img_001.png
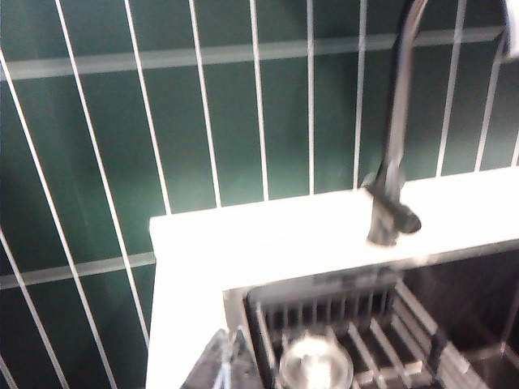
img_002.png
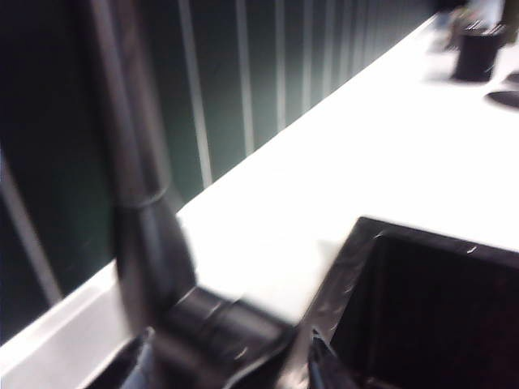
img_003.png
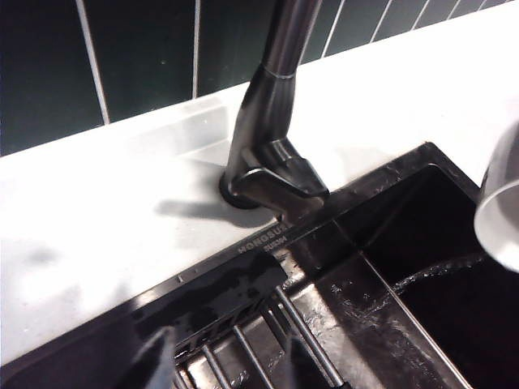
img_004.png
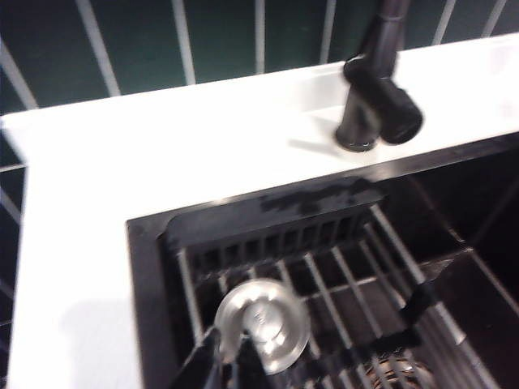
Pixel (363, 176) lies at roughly thirty-eight centimetres from the camera.
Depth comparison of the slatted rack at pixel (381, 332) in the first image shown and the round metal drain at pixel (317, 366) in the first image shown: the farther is the slatted rack.
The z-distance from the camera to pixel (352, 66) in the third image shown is forty-three centimetres.
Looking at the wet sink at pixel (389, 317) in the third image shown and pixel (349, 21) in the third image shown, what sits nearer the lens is pixel (349, 21) in the third image shown.
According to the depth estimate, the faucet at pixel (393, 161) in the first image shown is fifty-two centimetres from the camera.
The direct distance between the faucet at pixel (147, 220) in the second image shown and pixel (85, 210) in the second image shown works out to ten centimetres.
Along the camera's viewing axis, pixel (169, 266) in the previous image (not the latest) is thirty centimetres out.
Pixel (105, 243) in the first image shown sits fifty-seven centimetres from the camera.
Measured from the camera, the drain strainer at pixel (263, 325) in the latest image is thirty-three centimetres away.
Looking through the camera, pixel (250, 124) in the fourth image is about forty-four centimetres away.
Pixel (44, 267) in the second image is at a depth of twenty-two centimetres.
